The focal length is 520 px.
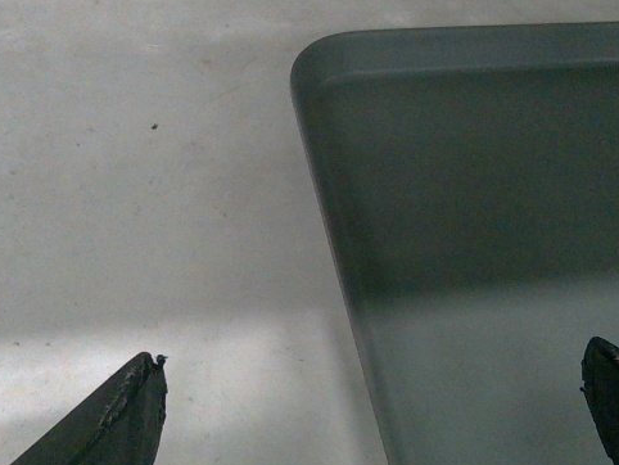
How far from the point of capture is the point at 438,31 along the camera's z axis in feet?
0.76

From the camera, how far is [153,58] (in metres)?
0.23

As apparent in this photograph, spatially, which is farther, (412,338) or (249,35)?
(249,35)

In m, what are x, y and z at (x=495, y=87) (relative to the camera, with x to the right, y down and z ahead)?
(0.083, -0.065, 0.232)

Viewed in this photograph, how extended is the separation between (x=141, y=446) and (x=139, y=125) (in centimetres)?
14.6

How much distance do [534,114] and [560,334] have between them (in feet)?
0.36

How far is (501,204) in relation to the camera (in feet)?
0.61

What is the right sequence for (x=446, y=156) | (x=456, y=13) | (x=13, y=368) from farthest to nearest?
(x=456, y=13) > (x=446, y=156) > (x=13, y=368)

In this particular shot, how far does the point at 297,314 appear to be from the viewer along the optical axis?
0.516ft

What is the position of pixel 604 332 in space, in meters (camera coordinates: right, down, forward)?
(0.090, 0.031, 0.155)

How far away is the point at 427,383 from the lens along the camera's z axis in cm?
14.0

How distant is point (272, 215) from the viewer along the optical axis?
18.1cm

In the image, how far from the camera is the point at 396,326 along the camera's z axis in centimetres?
15.1

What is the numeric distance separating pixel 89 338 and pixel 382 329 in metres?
0.08

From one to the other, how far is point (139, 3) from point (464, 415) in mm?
238

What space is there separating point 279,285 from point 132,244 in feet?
0.16

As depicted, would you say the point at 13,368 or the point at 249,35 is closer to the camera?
the point at 13,368

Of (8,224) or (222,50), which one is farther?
(222,50)

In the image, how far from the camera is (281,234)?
0.18 m

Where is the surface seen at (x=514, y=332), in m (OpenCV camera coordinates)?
(0.061, 0.030, 0.153)

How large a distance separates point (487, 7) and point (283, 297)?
0.22m

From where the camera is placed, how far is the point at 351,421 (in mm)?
137

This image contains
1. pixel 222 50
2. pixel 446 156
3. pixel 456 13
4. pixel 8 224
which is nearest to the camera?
pixel 8 224
